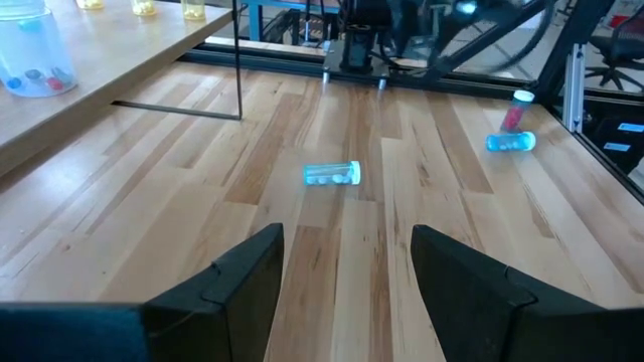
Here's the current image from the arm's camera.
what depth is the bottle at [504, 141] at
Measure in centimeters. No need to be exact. 46
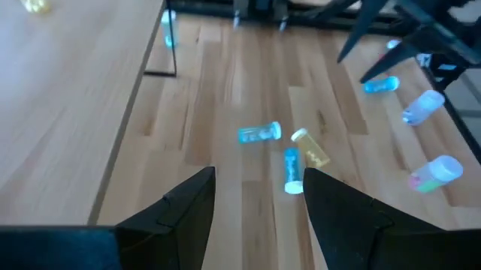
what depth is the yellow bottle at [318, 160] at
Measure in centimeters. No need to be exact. 36
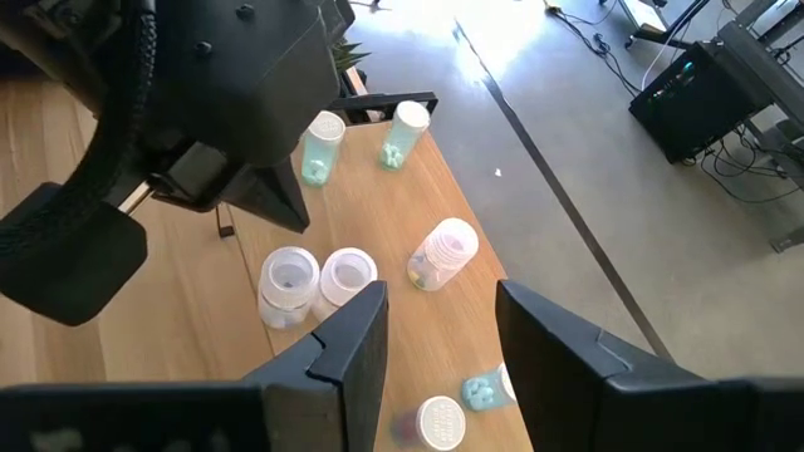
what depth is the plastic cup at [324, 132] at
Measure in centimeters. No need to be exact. 28
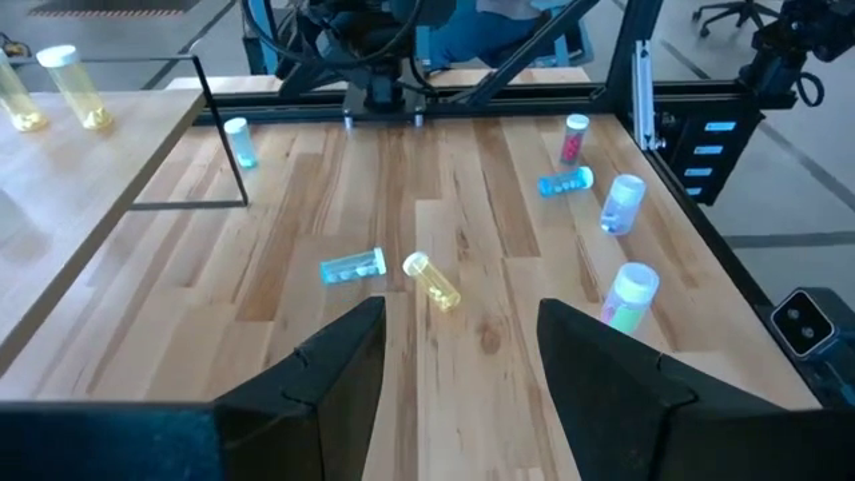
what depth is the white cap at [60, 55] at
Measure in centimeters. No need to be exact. 34
